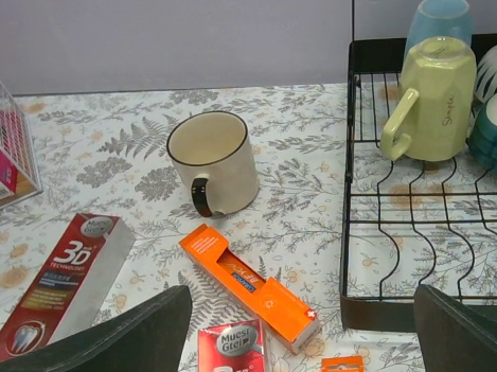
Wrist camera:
Increasing the gripper's distance from the red carton @ (60, 305) requires a lateral move to the right.
Decreasing the gripper's distance from the black dish rack @ (467, 210) requires a lateral move to the right.
The red carton @ (60, 305), as compared with the cream mug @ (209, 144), is found further to the left in the image.
For the cream mug versus the black dish rack @ (467, 210) in the camera frame, the vertical direction is up.
the on-screen vertical direction for getting the red carton @ (60, 305) to the black dish rack @ (467, 210) is up
